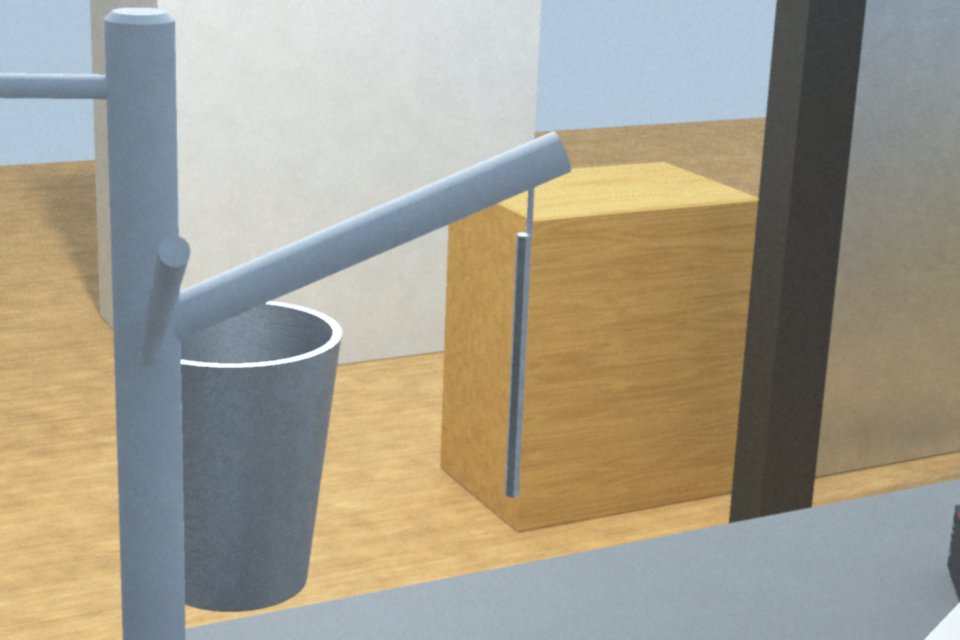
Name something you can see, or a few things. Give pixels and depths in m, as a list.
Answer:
- cup (254, 453): 0.566 m

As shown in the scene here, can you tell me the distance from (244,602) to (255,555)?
19mm

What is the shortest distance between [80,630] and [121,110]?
1.978 metres

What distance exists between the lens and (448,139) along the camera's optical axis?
331.3cm

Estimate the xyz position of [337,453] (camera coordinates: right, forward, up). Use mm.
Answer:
(-249, 2912, -233)

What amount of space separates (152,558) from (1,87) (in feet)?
0.429

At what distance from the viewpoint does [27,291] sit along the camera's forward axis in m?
3.744

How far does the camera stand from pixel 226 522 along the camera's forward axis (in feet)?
1.886

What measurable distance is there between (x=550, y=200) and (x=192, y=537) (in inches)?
80.07

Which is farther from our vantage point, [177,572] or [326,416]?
[326,416]

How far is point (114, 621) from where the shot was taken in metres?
2.306

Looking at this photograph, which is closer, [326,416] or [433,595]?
[326,416]

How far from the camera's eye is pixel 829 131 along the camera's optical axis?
2.387m

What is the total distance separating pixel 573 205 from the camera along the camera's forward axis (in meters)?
2.560

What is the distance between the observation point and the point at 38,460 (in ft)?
9.292

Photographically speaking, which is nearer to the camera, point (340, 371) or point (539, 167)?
point (539, 167)

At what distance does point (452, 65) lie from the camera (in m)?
3.270

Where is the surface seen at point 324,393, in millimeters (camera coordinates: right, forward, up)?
(-54, 579, -25)
